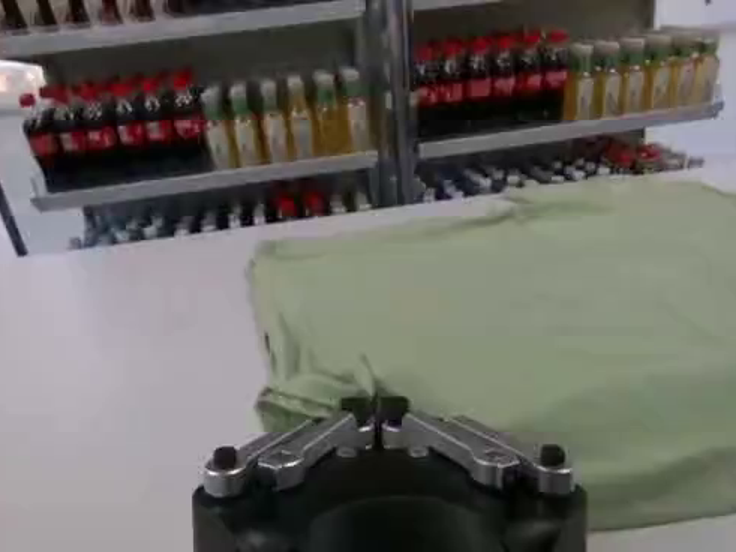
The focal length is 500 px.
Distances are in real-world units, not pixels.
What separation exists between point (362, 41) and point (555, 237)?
99.0 centimetres

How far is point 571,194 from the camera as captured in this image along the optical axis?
0.633m

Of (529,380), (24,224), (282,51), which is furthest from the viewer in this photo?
(24,224)

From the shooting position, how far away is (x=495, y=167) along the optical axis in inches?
62.03

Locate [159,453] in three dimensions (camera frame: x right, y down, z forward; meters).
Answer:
(-0.120, 0.102, 0.277)

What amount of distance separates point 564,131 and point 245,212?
3.011 ft

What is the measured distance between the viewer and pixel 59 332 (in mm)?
412

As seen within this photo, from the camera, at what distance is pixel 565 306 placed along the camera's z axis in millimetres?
387

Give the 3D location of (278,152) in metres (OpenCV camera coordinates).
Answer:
(-0.237, -0.323, 1.288)

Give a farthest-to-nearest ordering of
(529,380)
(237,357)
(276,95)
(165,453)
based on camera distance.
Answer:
1. (276,95)
2. (237,357)
3. (529,380)
4. (165,453)

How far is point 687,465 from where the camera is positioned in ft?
0.786

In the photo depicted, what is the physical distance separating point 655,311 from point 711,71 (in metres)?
1.406

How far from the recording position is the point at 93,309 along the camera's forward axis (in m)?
0.449

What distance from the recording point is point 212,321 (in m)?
0.411

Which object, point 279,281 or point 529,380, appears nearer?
point 529,380

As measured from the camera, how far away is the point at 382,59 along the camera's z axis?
117.9 centimetres

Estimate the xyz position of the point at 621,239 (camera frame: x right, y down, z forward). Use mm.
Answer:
(248, -36, 498)

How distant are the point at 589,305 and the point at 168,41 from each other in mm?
1419

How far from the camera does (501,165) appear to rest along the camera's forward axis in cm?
160.2

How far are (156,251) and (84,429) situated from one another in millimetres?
314

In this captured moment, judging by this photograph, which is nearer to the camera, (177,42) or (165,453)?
(165,453)

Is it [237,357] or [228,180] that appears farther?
[228,180]

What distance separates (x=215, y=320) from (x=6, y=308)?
9.05 inches
